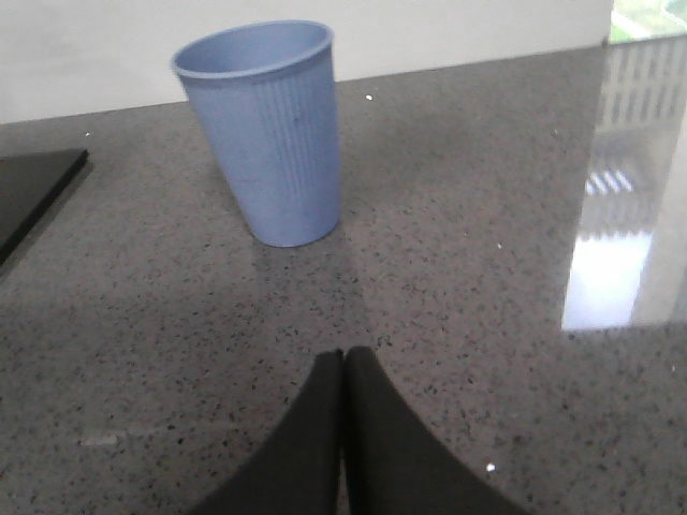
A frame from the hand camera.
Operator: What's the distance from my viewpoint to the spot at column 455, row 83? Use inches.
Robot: 18.7 in or so.
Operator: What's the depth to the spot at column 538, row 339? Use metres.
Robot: The spot at column 538, row 339 sits about 0.232 m away.
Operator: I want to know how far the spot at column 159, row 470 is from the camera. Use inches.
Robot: I'd say 8.0 in.
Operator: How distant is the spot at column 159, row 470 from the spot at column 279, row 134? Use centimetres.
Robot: Around 15.4 cm.
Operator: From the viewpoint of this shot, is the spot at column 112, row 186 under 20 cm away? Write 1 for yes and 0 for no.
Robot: 0
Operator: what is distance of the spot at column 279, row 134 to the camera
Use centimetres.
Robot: Its depth is about 25.4 cm.
